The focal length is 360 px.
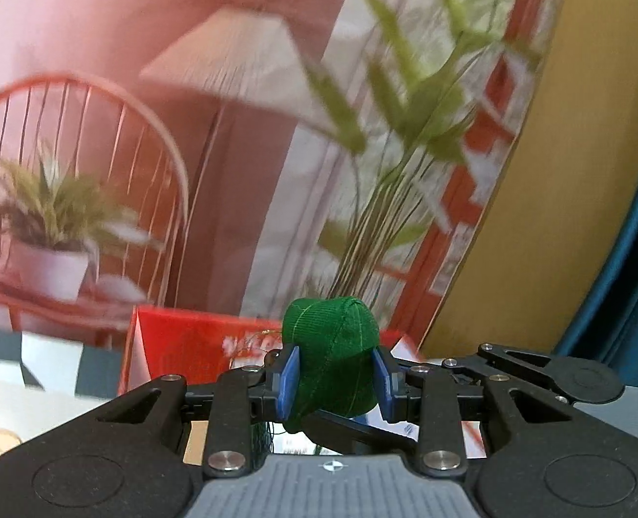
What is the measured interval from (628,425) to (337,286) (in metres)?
0.538

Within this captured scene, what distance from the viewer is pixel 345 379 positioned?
0.470 ft

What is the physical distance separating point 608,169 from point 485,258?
12.82 inches

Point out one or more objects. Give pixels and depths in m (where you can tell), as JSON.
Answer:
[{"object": "red box", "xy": [180, 357], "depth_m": 0.341}, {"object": "green stuffed fabric pouch", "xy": [333, 357], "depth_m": 0.143}, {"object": "white table", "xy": [23, 405]}]

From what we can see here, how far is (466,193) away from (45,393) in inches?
27.34

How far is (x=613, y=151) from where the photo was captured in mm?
520

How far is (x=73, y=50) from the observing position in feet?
1.078

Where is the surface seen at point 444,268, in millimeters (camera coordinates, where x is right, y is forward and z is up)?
(239, 665, -17)

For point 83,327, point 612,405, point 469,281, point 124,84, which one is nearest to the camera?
point 612,405

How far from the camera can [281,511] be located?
4.6cm

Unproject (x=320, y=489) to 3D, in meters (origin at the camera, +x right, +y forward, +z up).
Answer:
(0.000, 0.052, -0.038)

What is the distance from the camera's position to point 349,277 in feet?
2.022

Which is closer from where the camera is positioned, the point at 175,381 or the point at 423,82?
the point at 175,381

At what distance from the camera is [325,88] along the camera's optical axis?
0.458m

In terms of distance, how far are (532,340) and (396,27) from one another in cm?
66.0

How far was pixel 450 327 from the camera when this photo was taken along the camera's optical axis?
72.4 centimetres

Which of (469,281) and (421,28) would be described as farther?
(469,281)

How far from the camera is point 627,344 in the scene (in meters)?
0.438
